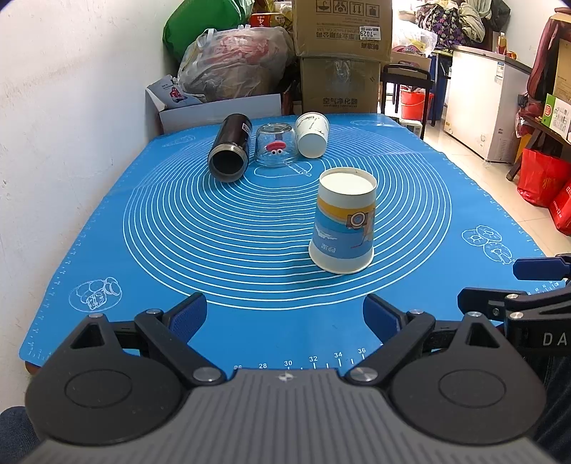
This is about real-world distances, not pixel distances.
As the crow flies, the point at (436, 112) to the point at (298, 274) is 2.542 metres.
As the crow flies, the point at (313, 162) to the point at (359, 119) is 0.318 metres.
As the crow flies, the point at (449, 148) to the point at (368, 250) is 1.956 metres.
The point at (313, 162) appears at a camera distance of 0.446 metres.
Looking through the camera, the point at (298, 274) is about 0.255 metres away.
